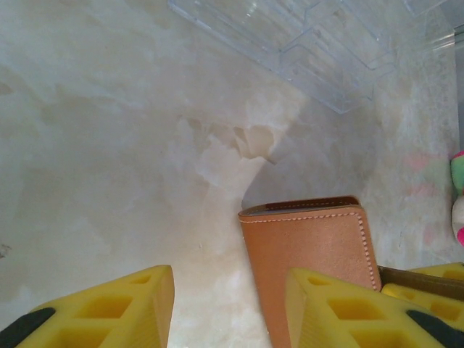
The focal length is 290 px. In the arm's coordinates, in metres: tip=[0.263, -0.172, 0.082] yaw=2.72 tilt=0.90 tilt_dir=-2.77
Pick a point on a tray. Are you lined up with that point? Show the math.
Tray: pixel (312, 51)
Spot straight below the gripper: (139, 257)
Gap right in the image ~ 0.154 m
Gap up in the image ~ 0.172 m
Image right, in the arm's axes = (cos(yaw), sin(yaw)) = (cos(2.72), sin(2.72)) = (-0.912, 0.409)
Image up, in the arm's axes = (-sin(yaw), cos(yaw)) = (-0.409, -0.912)
Move = gap right * image right + gap up * image up = 0.154 * (-0.912, 0.409) + 0.172 * (-0.409, -0.912) = (-0.211, -0.094) m
New position = tip + move = (0.263, -0.172) + (-0.211, -0.094) = (0.052, -0.266) m
Distance to move = sqrt((-0.211)**2 + (-0.094)**2) = 0.231 m
Lined up (within 0.02 m)? 0.231 >= 0.02, so no
